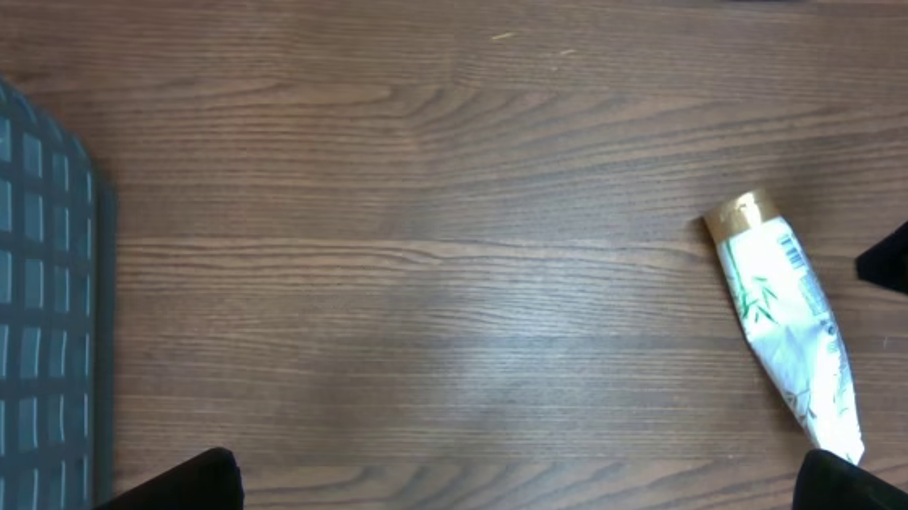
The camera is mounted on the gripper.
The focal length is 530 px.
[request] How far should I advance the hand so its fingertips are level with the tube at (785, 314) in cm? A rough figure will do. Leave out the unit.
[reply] 25
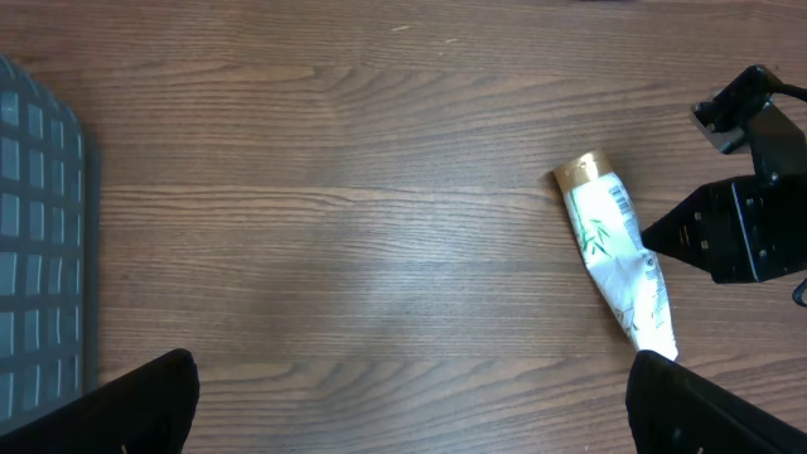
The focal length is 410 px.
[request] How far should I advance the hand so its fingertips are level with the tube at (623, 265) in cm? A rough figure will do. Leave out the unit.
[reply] 24
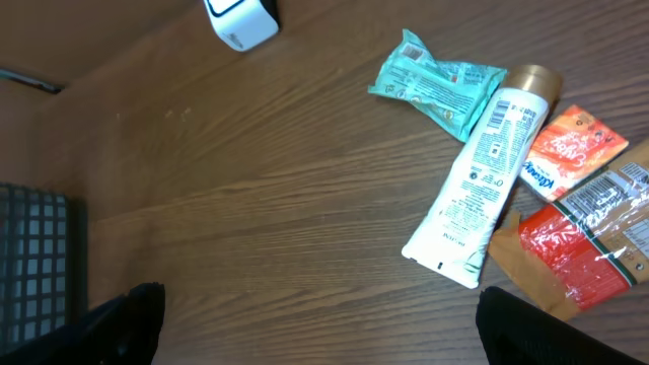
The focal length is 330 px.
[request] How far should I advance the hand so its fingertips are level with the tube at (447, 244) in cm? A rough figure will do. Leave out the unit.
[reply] 18
